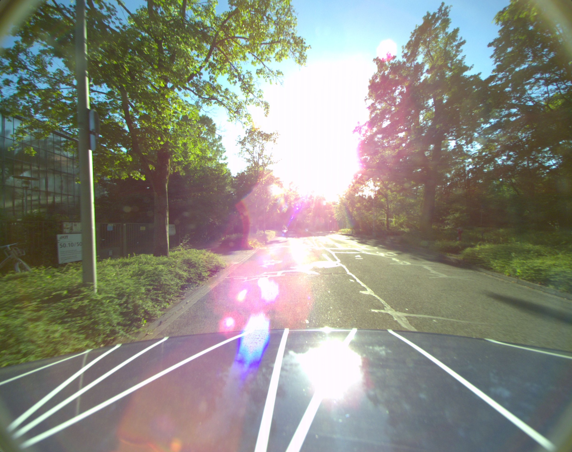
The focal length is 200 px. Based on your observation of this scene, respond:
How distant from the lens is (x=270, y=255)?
41.2 ft

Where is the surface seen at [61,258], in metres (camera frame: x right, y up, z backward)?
(-7.67, -1.04, -6.84)

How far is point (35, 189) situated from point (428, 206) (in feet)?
130

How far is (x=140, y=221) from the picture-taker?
1288 centimetres

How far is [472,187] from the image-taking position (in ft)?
99.1

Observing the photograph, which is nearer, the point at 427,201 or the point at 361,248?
the point at 361,248

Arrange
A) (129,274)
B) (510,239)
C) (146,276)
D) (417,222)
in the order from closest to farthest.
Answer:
(146,276), (129,274), (510,239), (417,222)

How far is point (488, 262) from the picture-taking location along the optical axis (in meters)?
7.33

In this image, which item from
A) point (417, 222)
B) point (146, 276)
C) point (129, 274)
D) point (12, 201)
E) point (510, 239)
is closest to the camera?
point (146, 276)

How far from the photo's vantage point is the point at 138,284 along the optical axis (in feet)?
13.7

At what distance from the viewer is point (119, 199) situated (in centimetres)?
1342

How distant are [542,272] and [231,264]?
34.0 feet

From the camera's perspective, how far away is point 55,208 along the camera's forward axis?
70.1 ft

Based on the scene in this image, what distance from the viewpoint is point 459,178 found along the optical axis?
2820cm

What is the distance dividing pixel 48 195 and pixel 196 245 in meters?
16.8

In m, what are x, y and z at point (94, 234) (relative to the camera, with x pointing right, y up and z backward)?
(-7.74, -0.24, -8.08)

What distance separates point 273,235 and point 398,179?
1894 cm

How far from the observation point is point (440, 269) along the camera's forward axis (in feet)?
28.8

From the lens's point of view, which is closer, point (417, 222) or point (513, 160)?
point (513, 160)

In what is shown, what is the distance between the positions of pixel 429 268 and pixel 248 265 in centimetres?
815

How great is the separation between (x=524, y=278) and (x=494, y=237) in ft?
49.9

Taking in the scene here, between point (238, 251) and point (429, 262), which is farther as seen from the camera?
point (238, 251)

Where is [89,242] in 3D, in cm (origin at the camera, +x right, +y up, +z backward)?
(-770, -55, -784)
